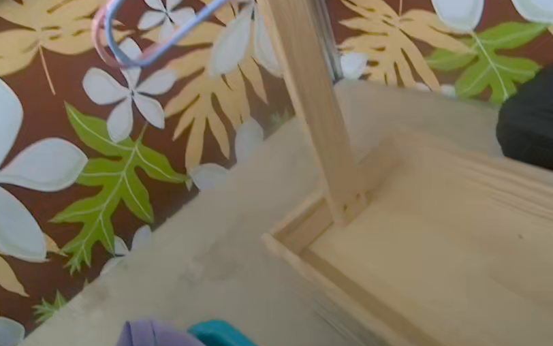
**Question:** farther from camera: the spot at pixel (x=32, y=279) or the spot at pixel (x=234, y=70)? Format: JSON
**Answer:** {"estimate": "spot at pixel (x=234, y=70)"}

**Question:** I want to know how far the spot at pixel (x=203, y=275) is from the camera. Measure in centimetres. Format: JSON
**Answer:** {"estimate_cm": 60.1}

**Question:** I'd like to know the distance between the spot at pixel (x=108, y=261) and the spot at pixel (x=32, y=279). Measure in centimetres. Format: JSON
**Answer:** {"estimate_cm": 11.8}

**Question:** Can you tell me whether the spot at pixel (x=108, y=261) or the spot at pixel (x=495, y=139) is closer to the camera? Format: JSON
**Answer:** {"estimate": "spot at pixel (x=495, y=139)"}

